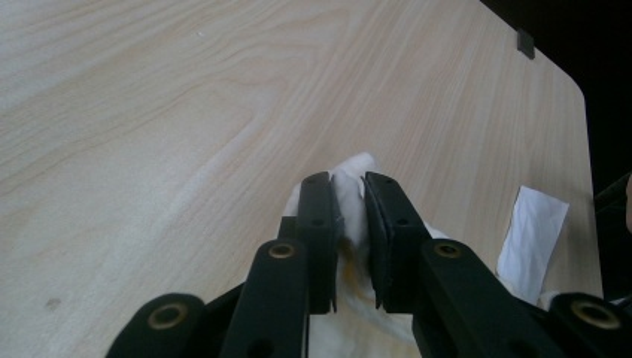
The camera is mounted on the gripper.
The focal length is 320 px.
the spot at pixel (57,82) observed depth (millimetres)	121
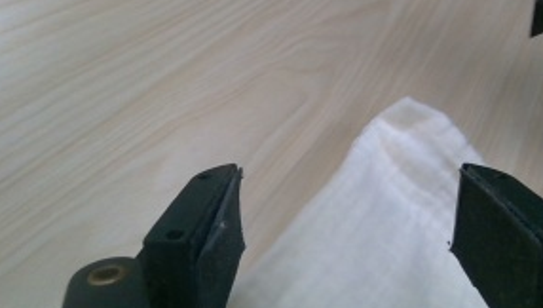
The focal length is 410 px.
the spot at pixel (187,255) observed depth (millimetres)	69
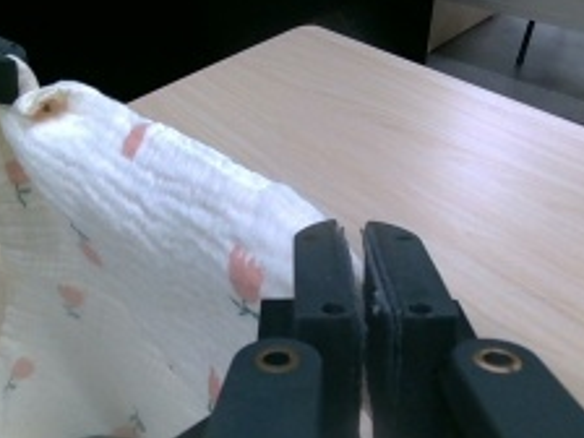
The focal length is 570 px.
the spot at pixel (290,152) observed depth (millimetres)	538
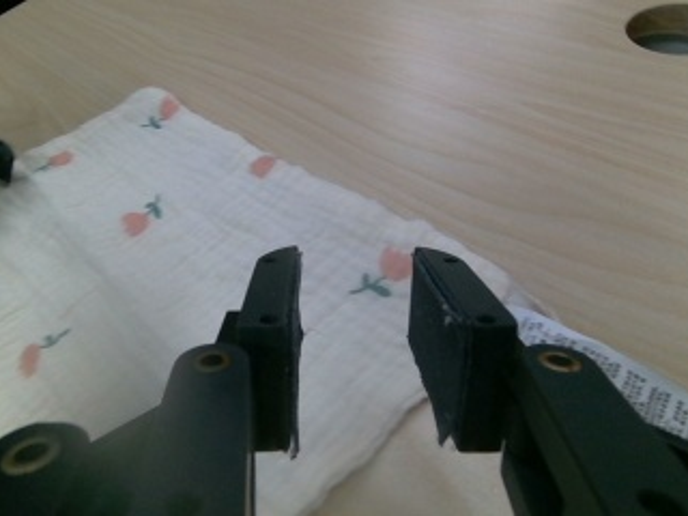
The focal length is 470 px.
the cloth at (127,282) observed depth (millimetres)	221
